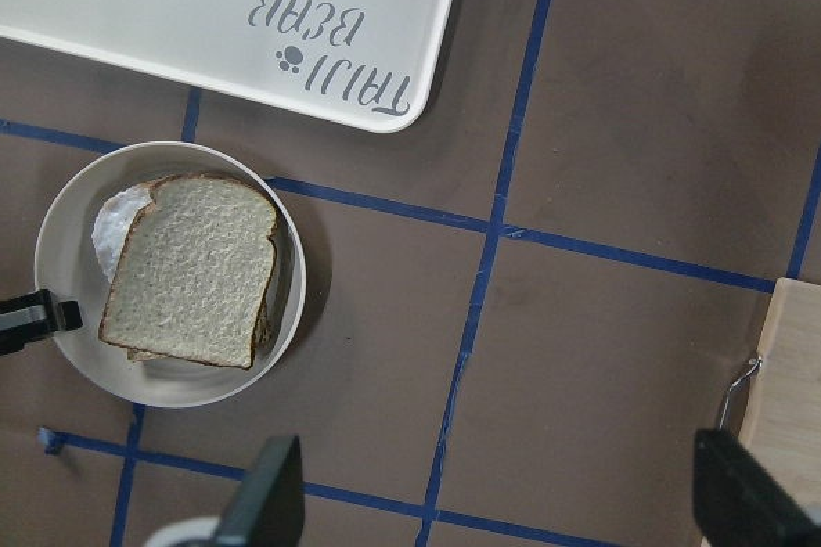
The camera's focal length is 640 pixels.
Q1. Along the approach direction, how far must the gripper still advance to reach the plate @ (65, 266)?
[A] 52.1 centimeters
[B] 32.3 centimeters
A1. B

Q2. How far do I shift left or right to line up with the plate @ (65, 266)?
[A] right: 30.0 centimeters
[B] left: 30.0 centimeters
A2. B

Q3. What advance is still needed to bring the fingertips level with the bread @ (198, 256)?
[A] 31.4 centimeters
[B] 18.8 centimeters
A3. A

Q4. Does the end effector need a leftward or rightward shift to align with the bread @ (198, 256)?
[A] right
[B] left
A4. B

